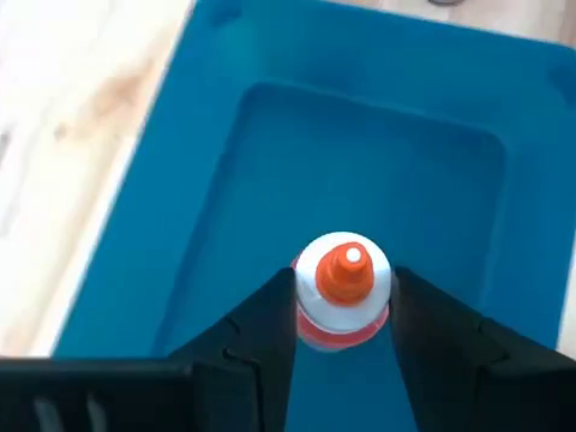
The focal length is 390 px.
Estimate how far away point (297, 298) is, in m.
0.100
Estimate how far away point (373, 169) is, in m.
0.231
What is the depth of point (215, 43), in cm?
20.7
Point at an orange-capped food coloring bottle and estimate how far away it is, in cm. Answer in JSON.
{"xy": [341, 268], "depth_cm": 9.5}
